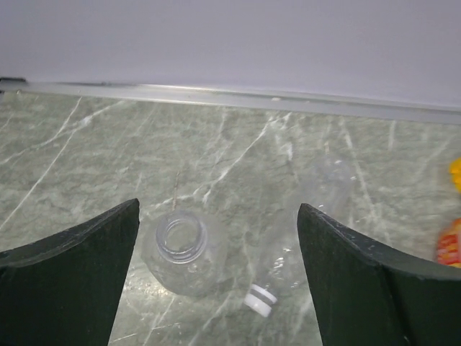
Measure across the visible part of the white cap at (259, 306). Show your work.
Real size ≈ 3.0 cm
Opposite edges: (246, 297), (270, 313)
Size in pixels = √((270 − 246)² + (313 − 297)²) = 29 px
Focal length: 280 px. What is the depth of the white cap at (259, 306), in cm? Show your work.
Depth = focal length × real size ÷ size in pixels = 280 × 3.0 ÷ 29 = 29.0 cm
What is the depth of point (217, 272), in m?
0.348
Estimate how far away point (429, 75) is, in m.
0.416
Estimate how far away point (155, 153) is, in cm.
40.9
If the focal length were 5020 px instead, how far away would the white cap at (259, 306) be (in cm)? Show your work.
Depth = focal length × real size ÷ size in pixels = 5020 × 3.0 ÷ 29 = 519.3 cm
